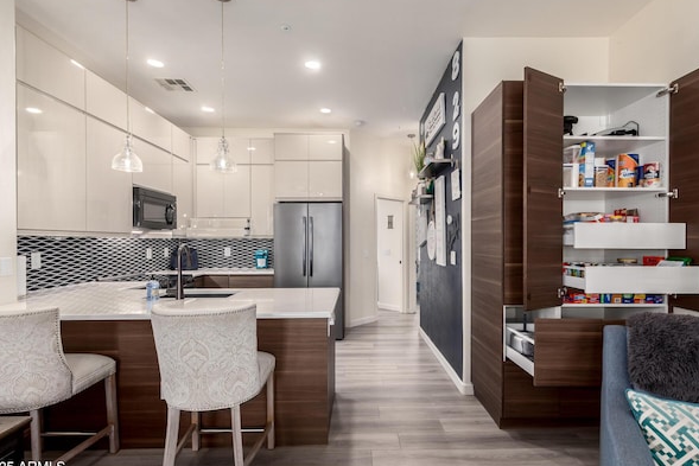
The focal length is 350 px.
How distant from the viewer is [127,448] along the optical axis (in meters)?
2.17

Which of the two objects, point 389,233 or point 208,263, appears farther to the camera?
point 389,233

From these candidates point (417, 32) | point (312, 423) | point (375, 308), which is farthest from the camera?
point (375, 308)

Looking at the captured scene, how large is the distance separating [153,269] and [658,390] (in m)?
4.79

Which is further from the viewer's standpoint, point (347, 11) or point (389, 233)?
point (389, 233)

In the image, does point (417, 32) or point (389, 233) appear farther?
point (389, 233)

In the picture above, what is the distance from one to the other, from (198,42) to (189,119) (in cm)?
200

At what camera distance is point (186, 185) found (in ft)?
14.6

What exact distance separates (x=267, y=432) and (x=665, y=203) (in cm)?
286

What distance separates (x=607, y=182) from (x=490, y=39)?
1.51 meters

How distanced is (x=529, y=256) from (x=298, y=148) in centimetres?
334

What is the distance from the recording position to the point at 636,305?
7.08 ft

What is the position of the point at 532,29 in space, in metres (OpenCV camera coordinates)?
(1.45, -1.62, 2.73)

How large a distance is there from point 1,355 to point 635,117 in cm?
391

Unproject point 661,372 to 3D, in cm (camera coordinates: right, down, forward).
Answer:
(129, 58, 138)

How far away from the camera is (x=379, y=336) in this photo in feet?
15.4

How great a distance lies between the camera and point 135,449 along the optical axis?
217 centimetres

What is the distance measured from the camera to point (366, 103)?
4192 mm

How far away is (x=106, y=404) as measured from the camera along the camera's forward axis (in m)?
2.17

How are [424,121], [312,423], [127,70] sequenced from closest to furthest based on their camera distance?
[312,423] < [127,70] < [424,121]

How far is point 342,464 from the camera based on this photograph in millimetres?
2002

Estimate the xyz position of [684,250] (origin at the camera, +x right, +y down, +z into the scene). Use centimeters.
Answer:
(207, 11, 207)

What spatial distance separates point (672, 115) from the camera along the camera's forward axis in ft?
7.04
